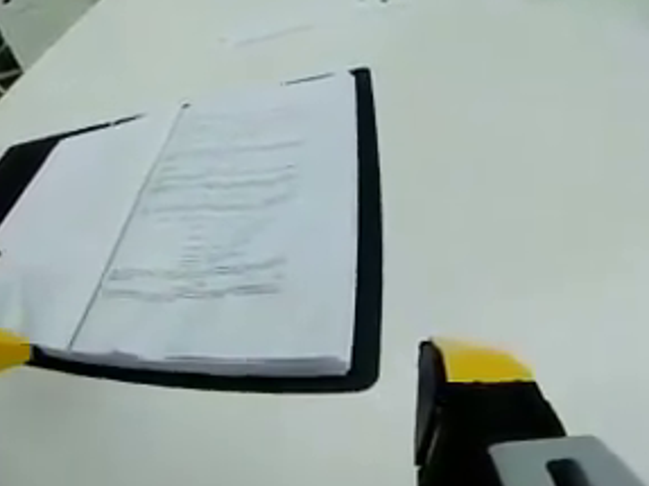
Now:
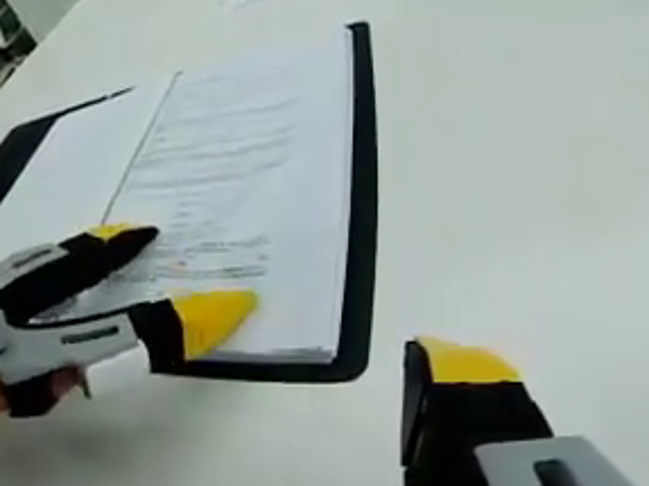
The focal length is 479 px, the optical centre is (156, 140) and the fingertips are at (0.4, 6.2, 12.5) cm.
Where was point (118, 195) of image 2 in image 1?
[132, 218]
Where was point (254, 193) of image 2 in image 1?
[266, 222]
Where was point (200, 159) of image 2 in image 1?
[211, 188]
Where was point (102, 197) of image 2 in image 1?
[116, 219]
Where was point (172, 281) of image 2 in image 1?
[189, 300]
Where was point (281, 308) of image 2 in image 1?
[296, 324]
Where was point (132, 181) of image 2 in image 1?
[144, 206]
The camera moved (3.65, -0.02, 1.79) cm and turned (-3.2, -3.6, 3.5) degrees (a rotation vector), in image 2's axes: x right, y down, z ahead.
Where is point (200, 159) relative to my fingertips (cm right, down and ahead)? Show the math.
Match in image 1: (211, 188)
Lens distortion: small
With the camera's turn undone = (211, 188) rotated by (3.2, 3.6, -3.5) degrees = (244, 157)
Disparity in x = 244 - 200 = 44 px
Pixels from centre = 244 - 156 = 88 px
Depth = (focal length × move right - pixels from centre × move ahead) / disparity = (479 × 3.65 - 88 × 1.79) / 44 = (1748.35 - 157.52) / 44 = 1590.83 / 44 = 36.2 cm
Right of the camera = (x - centre x) × depth / focal length = (200 - 156) × 36.2 / 479 = 3.3 cm
Down from the camera = (y - centre y) × depth / focal length = (159 - 140) × 36.2 / 479 = 1.4 cm
From the fingertips = (right, down, depth) - fingertips = (3.3, 1.4, 36.2) - (0.4, 6.2, 12.5) = (2.9, -4.8, 23.7) cm
Between the fingers? no
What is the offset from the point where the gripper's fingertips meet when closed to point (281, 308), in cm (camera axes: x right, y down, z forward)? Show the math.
Match in image 1: (296, 324)
Lens distortion: too large to triangulate
Depth ≈ 22.3 cm
Right of the camera ≈ 6.2 cm
Down from the camera ≈ 8.4 cm
From the fingertips = (right, down, depth) - fingertips = (6.2, 8.4, 22.3) - (0.4, 6.2, 12.5) = (5.8, 2.2, 9.8) cm
Between the fingers? no
